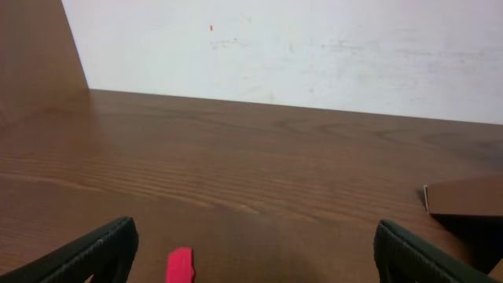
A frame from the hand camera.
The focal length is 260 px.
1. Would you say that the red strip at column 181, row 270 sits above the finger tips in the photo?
No.
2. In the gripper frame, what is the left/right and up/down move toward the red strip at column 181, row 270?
The gripper should go 70 millimetres to the left and 150 millimetres down.
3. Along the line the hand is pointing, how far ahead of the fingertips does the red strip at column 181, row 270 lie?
96 millimetres.
